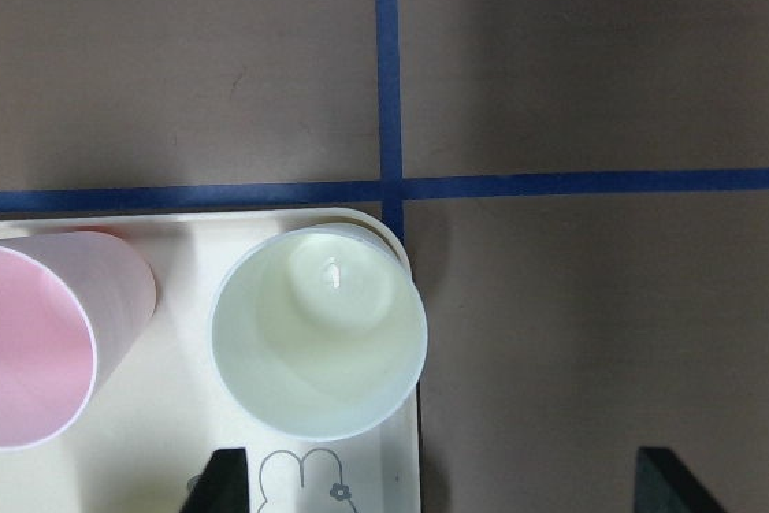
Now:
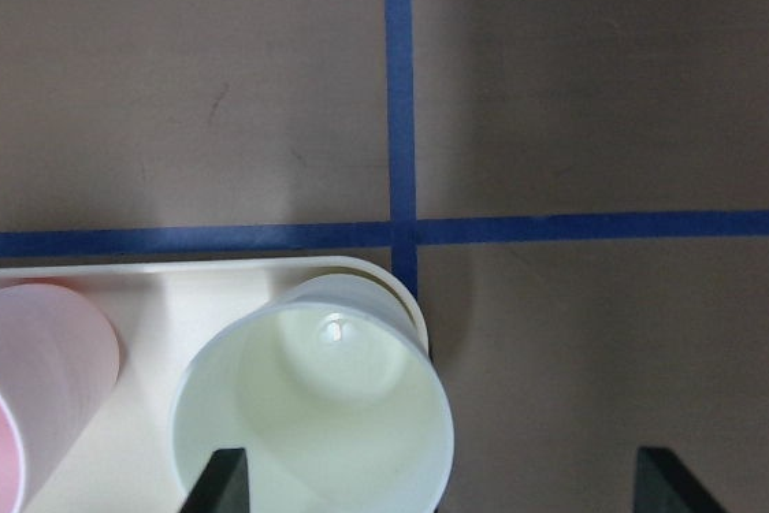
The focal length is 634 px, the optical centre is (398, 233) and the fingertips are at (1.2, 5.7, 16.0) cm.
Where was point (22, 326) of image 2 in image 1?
[87, 258]
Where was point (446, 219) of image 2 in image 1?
[427, 178]
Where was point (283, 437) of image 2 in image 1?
[293, 353]
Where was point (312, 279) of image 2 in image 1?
[316, 226]
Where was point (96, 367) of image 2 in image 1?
[140, 296]
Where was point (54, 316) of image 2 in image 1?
[107, 254]
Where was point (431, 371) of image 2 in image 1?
[414, 296]
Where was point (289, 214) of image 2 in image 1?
[296, 174]
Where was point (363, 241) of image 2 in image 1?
[358, 197]
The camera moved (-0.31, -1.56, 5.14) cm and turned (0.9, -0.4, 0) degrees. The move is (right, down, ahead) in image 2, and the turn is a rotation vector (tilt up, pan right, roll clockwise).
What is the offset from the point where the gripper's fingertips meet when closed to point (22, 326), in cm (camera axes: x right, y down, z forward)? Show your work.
In image 1: (87, 258)
Lens distortion: small
Without the rotation = (87, 258) rotated by (-0.9, 0.4, 0) degrees = (92, 268)
Disparity in x = 92 − 22 = 70 px
Pixels from centre = 92 − 398 = -306 px
Depth = (focal length × move right − pixels from centre × move ahead) / disparity = (634 × (-0.31) − (-306) × 5.14) / 70 = (-196.54 − (-1572.84)) / 70 = 1376.3 / 70 = 19.7 cm
Right of the camera = (x − centre x) × depth / focal length = (22 − 398) × 19.7 / 634 = -11.7 cm
Down from the camera = (y − centre y) × depth / focal length = (326 − 233) × 19.7 / 634 = 2.9 cm
From the fingertips = (right, down, depth) − fingertips = (-11.7, 2.9, 19.7) − (1.2, 5.7, 16.0) = (-12.9, -2.8, 3.7) cm
If I closed now, would that point be between the fingertips? no
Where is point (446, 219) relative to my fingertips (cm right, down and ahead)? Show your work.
In image 1: (427, 178)
Lens distortion: small
Without the rotation = (427, 178) rotated by (-0.9, 0.4, 0) degrees = (431, 188)
Disparity in y = 188 − 219 = -31 px
Pixels from centre = 188 − 233 = -45 px
Depth = (focal length × move down − pixels from centre × move ahead) / disparity = (634 × (-1.56) − (-45) × 5.14) / (-31) = (-989.04 − (-231.3)) / (-31) = -757.74 / (-31) = 24.4 cm
Right of the camera = (x − centre x) × depth / focal length = (446 − 398) × 24.4 / 634 = 1.8 cm
Down from the camera = (y − centre y) × depth / focal length = (219 − 233) × 24.4 / 634 = -0.5 cm
From the fingertips = (right, down, depth) − fingertips = (1.8, -0.5, 24.4) − (1.2, 5.7, 16.0) = (0.6, -6.2, 8.4) cm
If I closed now, would that point be between the fingertips? no
